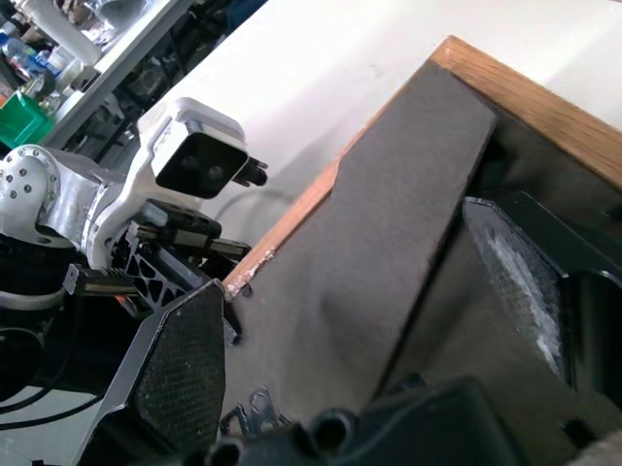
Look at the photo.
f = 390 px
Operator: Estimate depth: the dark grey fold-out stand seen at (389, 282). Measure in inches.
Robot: The dark grey fold-out stand seen at (389, 282) sits about 4.8 in away.
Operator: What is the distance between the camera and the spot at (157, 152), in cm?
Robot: Approximately 19.1 cm.
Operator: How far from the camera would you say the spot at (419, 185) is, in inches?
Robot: Close to 4.8 in.
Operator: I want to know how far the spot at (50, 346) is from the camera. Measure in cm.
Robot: Depth: 33.1 cm.
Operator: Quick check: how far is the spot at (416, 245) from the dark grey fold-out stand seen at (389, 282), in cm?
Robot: 1.5 cm or so.
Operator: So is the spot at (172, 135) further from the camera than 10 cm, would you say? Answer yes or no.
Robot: yes
